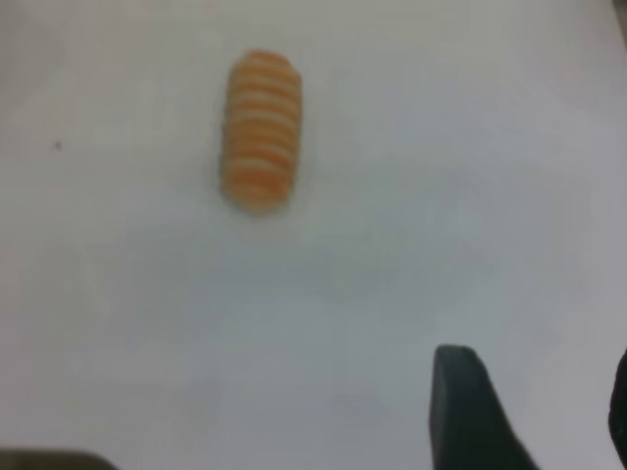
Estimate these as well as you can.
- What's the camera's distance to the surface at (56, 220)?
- The surface at (56, 220) sits 47.9 cm from the camera.
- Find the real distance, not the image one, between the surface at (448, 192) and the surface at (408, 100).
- The 3D distance between the surface at (448, 192) and the surface at (408, 100) comes to 10.0 cm.
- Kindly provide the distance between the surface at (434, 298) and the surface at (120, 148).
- The direct distance between the surface at (434, 298) and the surface at (120, 148) works out to 29.0 cm.
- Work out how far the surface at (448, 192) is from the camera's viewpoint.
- The z-distance from the camera to the surface at (448, 192) is 50.0 cm.
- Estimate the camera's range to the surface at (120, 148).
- Relative to the camera, the surface at (120, 148) sits at a depth of 51.2 cm.
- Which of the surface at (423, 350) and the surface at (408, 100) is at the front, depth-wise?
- Out of the surface at (423, 350) and the surface at (408, 100), closest to the camera is the surface at (423, 350).
